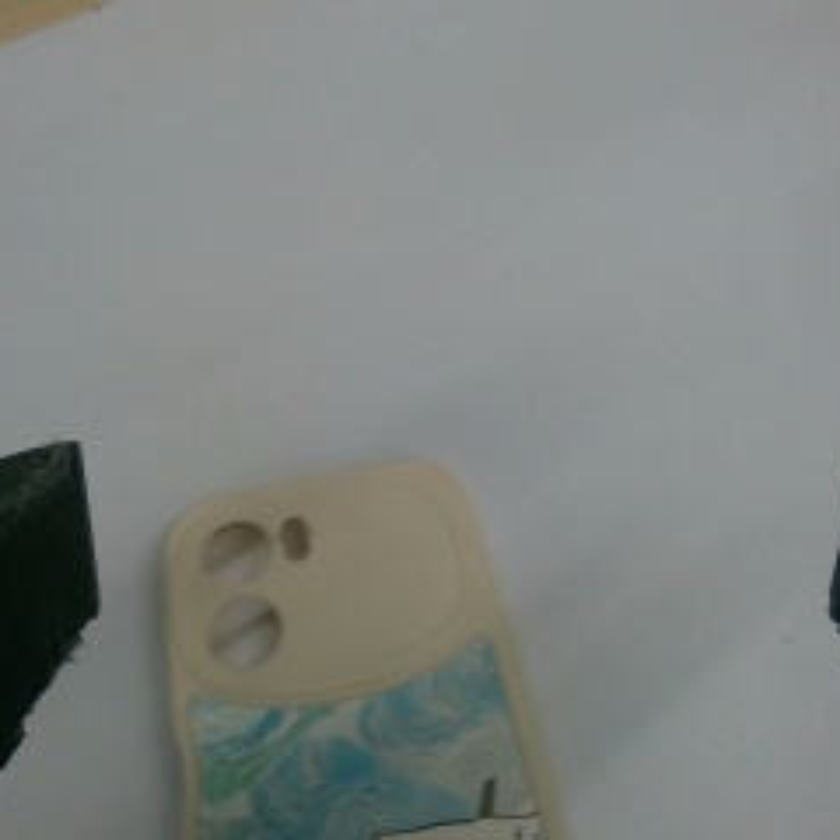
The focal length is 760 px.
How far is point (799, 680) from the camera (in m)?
0.194
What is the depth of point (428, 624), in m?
0.191
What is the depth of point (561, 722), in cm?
19.0
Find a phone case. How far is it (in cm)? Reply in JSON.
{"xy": [337, 579], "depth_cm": 19.7}
